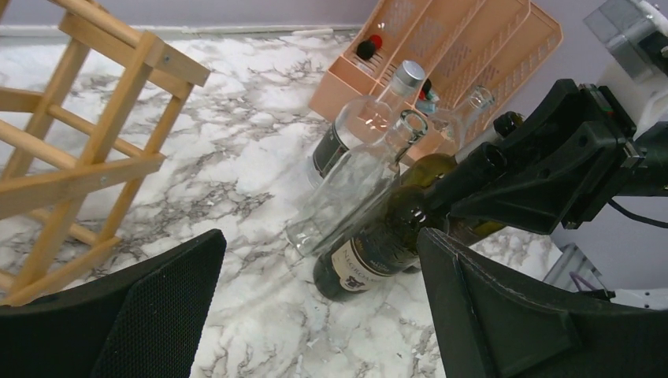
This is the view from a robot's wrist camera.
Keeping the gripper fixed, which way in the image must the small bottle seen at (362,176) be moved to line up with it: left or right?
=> left
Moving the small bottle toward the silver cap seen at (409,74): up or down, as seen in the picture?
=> up
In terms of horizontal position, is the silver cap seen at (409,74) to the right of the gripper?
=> yes
